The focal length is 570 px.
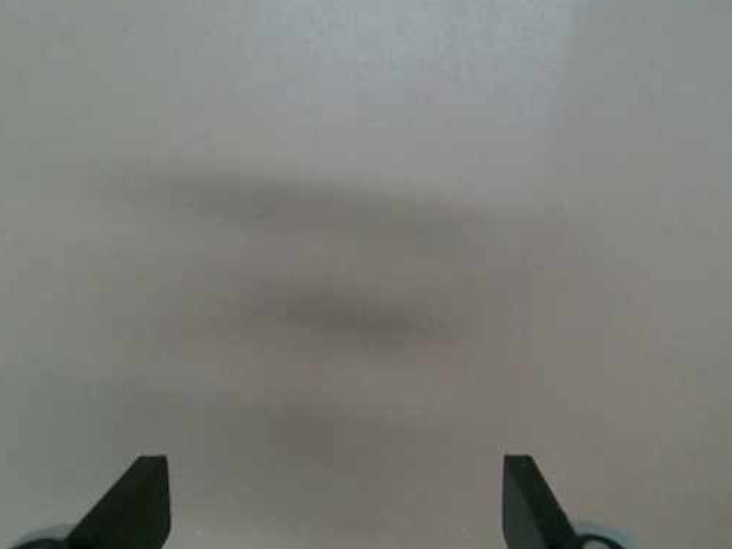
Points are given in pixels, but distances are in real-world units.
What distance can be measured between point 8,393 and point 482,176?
0.44 m

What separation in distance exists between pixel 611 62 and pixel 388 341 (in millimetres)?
278

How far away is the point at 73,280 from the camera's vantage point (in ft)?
1.52

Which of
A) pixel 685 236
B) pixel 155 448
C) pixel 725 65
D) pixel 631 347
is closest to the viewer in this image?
pixel 725 65

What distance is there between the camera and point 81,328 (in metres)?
0.48

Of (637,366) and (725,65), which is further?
(637,366)

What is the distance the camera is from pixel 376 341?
1.578ft

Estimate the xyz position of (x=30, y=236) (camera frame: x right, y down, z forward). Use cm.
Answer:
(-26.8, -3.1, 45.3)

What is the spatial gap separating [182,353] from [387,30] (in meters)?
0.31

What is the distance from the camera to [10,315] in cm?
47.4

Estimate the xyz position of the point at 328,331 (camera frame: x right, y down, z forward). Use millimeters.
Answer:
(-31, 47, 478)

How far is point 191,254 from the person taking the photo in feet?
1.50

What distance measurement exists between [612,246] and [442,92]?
7.29 inches

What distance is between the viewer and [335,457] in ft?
1.70

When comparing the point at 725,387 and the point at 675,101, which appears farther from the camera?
the point at 725,387

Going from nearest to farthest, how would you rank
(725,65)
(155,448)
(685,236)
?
(725,65), (685,236), (155,448)

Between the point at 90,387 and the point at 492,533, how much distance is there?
391 mm

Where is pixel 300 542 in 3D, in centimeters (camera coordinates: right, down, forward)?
(-6.2, 25.4, 54.8)

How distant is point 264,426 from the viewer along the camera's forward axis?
50.7 centimetres

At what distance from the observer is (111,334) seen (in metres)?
0.48

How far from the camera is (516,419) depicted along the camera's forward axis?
0.51 meters

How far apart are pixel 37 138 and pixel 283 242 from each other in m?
0.20

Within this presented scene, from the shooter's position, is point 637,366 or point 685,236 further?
point 637,366
